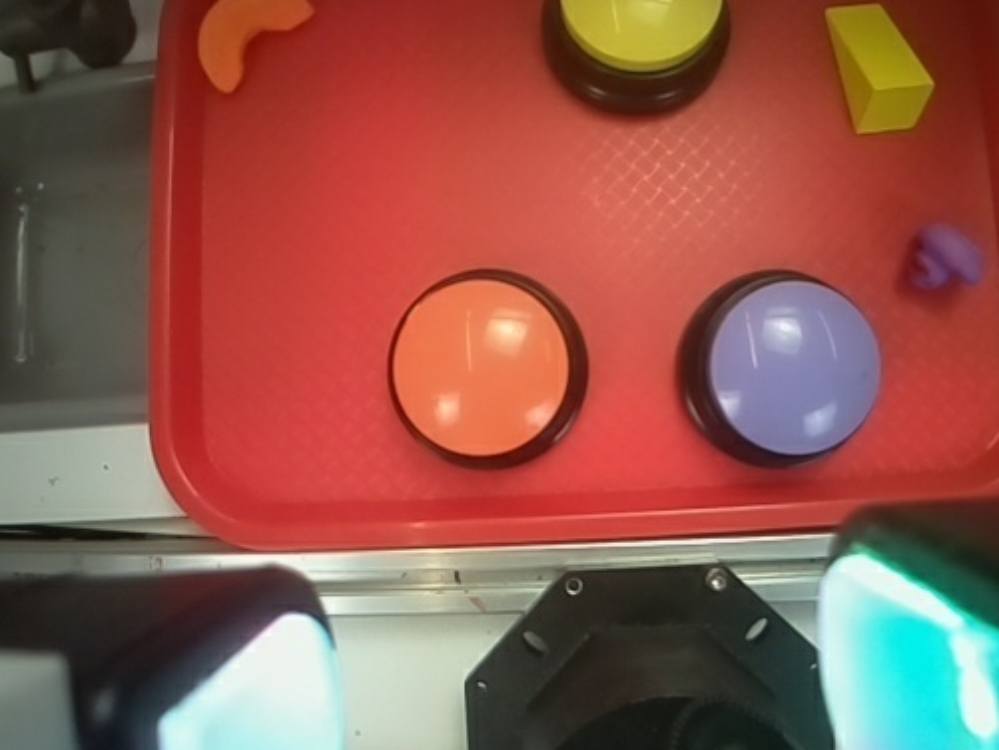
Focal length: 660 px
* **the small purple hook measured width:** 3.0 centimeters
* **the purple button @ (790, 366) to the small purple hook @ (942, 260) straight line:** 9.1 centimeters
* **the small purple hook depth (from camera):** 29.2 centimeters
